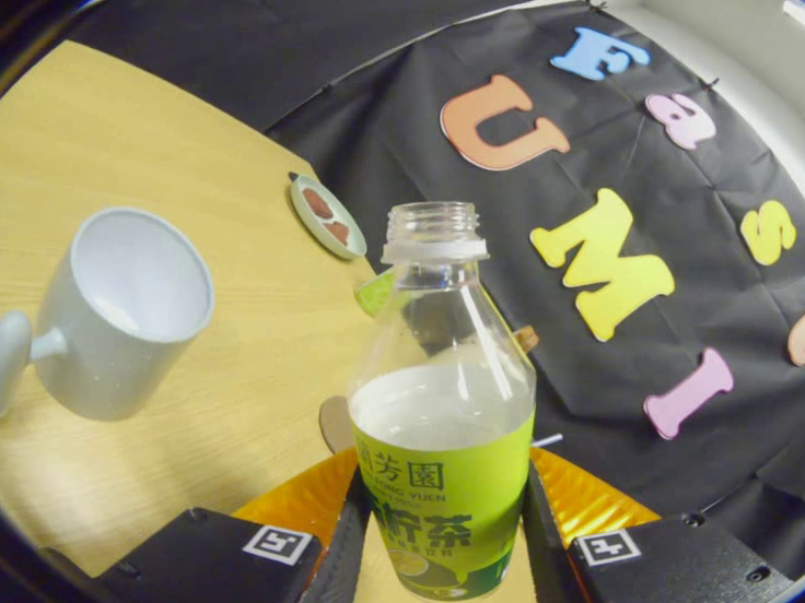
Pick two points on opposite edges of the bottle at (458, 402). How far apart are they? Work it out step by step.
Actual size ≈ 5.5 cm
Edge pixels: (349, 402), (534, 402)
Size in the image = 534 − 349 = 185 px
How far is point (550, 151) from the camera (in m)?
0.765
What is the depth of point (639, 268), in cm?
75.0
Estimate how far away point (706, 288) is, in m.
0.723
